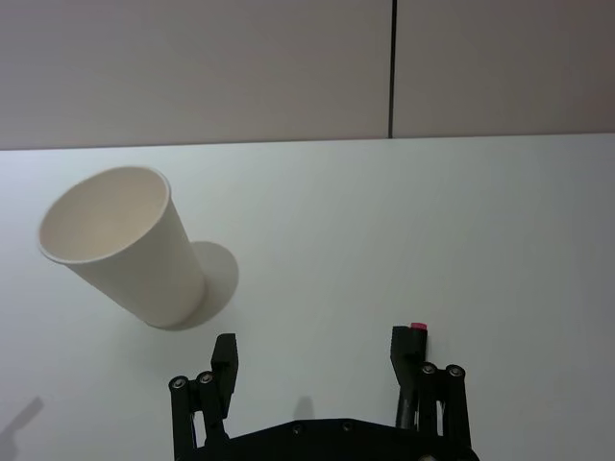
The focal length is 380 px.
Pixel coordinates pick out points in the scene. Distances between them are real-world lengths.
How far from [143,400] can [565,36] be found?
0.47m

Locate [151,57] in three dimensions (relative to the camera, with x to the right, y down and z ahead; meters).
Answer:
(-0.164, -0.186, 0.400)

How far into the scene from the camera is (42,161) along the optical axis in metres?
0.51

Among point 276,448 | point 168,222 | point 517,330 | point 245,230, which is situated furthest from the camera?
point 245,230

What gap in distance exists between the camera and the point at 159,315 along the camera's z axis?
1.015ft

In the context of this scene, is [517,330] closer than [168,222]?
No

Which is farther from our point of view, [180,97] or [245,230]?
[180,97]

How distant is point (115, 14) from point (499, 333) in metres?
0.45

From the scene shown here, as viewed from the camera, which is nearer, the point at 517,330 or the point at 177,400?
the point at 177,400

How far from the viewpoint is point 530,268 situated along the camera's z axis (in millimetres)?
321

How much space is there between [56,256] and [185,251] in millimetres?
85

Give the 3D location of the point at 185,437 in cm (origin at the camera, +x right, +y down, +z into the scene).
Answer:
(-4.1, 7.0, 12.8)

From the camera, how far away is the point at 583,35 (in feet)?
1.10

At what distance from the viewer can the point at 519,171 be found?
1.280 feet

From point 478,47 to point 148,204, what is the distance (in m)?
0.33

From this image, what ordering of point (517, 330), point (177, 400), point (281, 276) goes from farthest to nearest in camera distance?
point (281, 276)
point (517, 330)
point (177, 400)

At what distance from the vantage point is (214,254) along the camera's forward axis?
1.213 ft

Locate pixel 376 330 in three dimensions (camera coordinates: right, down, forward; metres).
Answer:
(0.057, 0.080, 0.303)

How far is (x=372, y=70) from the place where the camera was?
1.263 feet

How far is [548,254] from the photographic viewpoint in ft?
1.07

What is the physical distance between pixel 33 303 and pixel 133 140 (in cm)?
23.2

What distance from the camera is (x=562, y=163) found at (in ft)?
1.28

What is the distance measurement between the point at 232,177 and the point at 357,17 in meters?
0.21
